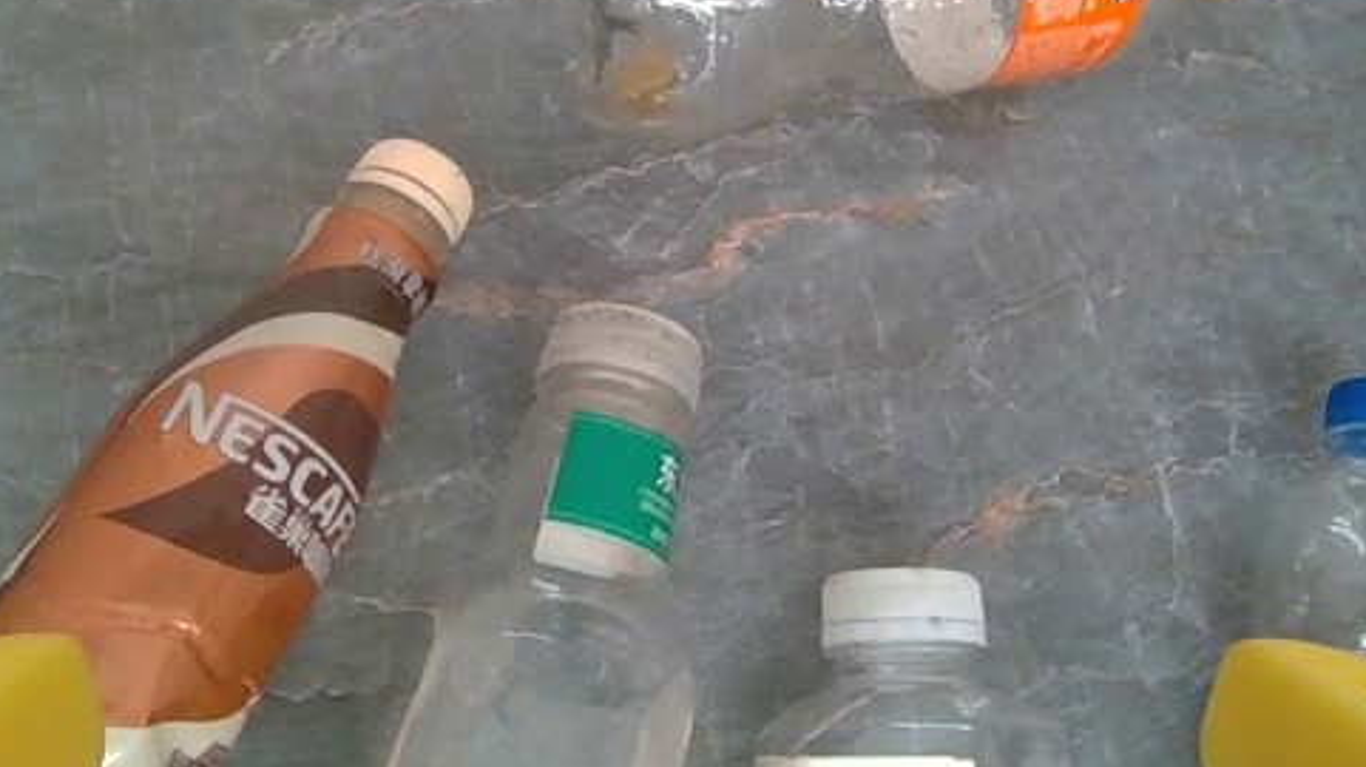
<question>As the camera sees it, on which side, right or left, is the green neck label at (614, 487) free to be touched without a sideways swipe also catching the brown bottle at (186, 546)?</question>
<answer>Right</answer>
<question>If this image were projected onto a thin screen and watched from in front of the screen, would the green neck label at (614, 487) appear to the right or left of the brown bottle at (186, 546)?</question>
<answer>Right</answer>
